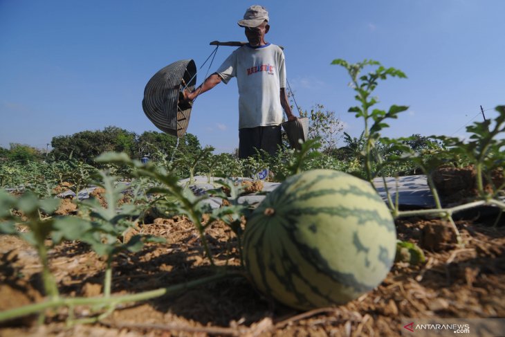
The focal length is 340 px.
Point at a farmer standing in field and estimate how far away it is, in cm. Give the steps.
Position in the image: (255, 86)
Edge pixels: (250, 7), (255, 152)
Apparent size = √((255 − 250)² + (152 − 7)²) = 145 px
True size ≈ 88.4 cm
Depth = focal length × true size / apparent size = 340 × 88.4 / 145 = 207.3 cm
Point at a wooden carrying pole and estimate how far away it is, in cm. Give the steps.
Position in the image: (232, 43)
Edge pixels: (209, 43), (283, 47)
Apparent size = √((283 − 209)² + (47 − 43)²) = 74 px
True size ≈ 48.3 cm
Depth = focal length × true size / apparent size = 340 × 48.3 / 74 = 221.9 cm
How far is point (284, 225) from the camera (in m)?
0.643
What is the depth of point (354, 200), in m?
0.651
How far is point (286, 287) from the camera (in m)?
0.635
